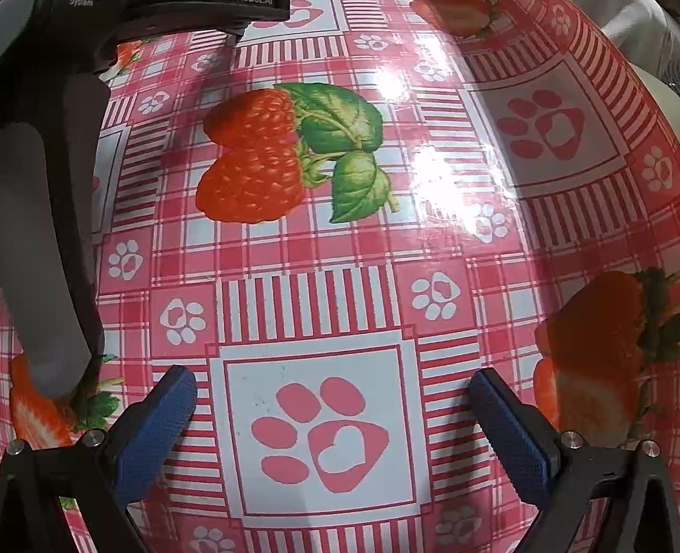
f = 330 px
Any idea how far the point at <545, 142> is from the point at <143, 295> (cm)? approximately 19.5 centimeters
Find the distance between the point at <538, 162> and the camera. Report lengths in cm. approximately 12.8 centimeters
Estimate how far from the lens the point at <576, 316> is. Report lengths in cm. approximately 11.1 centimeters
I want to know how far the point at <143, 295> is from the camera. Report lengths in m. approximately 0.115 meters
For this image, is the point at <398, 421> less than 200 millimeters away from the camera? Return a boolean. true
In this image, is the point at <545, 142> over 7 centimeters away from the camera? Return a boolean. true
